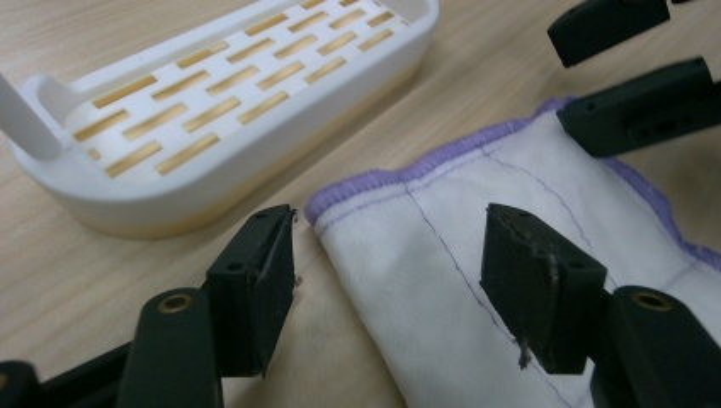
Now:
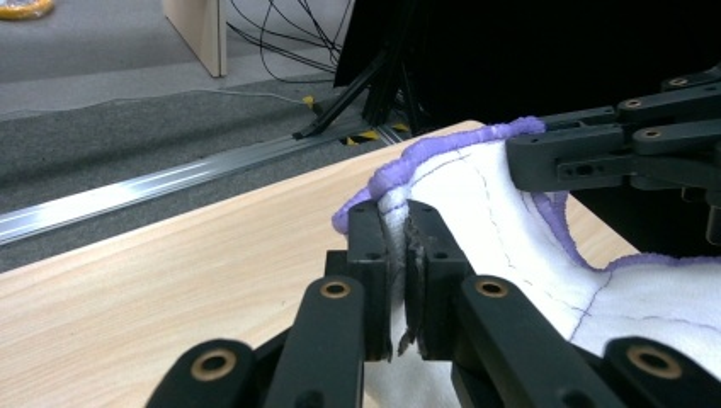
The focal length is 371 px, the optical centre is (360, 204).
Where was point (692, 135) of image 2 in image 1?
moved
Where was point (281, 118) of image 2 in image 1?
out of view
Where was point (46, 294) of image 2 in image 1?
out of view
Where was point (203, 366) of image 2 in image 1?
on the gripper
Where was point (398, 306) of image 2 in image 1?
moved
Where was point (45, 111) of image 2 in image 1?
out of view
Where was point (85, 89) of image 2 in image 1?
out of view
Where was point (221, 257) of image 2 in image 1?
out of view
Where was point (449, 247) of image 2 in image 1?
on the gripper
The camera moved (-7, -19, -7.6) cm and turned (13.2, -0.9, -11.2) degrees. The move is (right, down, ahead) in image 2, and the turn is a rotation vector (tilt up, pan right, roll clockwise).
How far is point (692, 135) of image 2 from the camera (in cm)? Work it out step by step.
Same point in image 1: it moved, so can't triangulate
Depth ≈ 11.8 cm
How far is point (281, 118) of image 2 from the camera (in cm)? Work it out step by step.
Same point in image 1: out of view, so can't triangulate
Depth ≈ 142.6 cm
